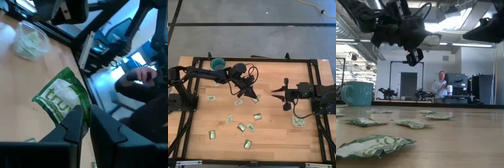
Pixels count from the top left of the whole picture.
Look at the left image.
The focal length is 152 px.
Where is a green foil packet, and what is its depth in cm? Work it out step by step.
Location: (61, 99)
Endpoints: (53, 121), (86, 90)
Span in pixels = sqrt((86 - 53)^2 + (121 - 90)^2) = 45 px
True span: about 3.3 cm
Depth = focal length * true span / span in pixels = 152 * 3.3 / 45 = 11.1 cm
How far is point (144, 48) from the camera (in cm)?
346.5
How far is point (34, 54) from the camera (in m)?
0.391
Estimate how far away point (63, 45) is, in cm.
61.3
